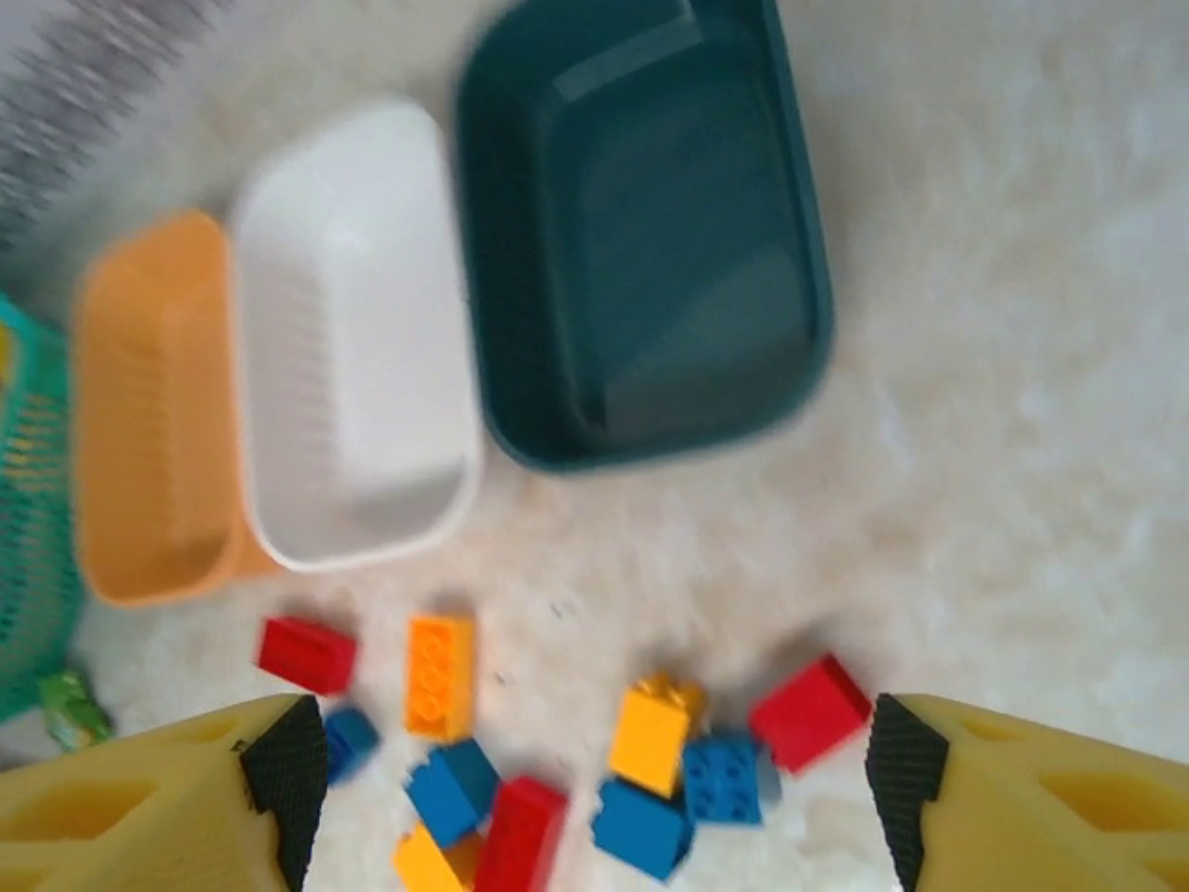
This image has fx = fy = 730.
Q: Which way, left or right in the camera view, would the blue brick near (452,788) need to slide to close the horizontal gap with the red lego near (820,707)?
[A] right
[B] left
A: A
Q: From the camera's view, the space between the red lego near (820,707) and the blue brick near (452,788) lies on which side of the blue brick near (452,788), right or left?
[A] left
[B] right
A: B
